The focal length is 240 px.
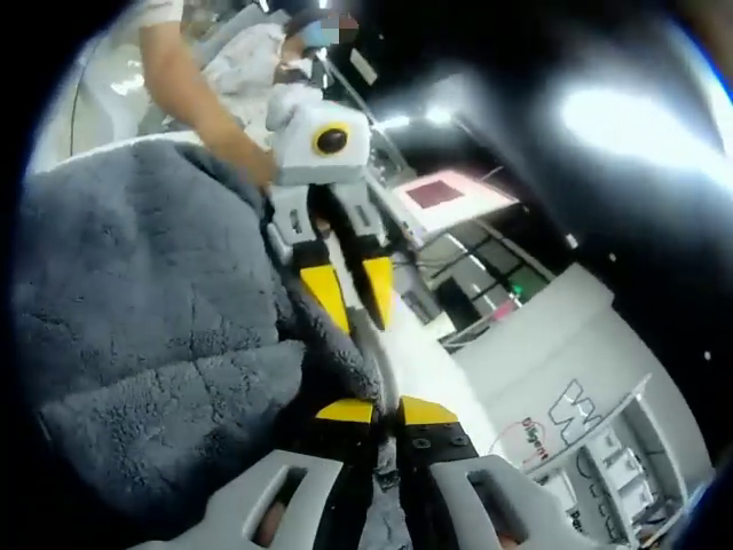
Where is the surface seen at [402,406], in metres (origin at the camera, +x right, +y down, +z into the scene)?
(0.010, 0.054, 0.100)

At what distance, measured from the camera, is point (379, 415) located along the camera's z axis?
0.10 meters

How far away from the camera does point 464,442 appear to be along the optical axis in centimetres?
6.5

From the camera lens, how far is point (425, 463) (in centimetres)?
5.8

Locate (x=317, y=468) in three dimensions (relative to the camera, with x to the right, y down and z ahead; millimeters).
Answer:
(-16, 48, 50)

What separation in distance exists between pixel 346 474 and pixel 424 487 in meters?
0.02

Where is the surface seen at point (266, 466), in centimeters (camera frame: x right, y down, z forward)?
(-3.1, 4.9, 4.7)

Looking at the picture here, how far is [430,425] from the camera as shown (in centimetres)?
8.1

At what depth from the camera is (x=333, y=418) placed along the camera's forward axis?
3.26 inches

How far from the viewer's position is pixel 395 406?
10.4cm

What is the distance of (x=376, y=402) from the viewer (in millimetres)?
100

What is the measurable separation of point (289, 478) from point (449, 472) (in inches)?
1.71

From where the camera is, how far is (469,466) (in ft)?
0.16

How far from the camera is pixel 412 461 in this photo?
60 mm

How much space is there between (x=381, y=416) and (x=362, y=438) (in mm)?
29
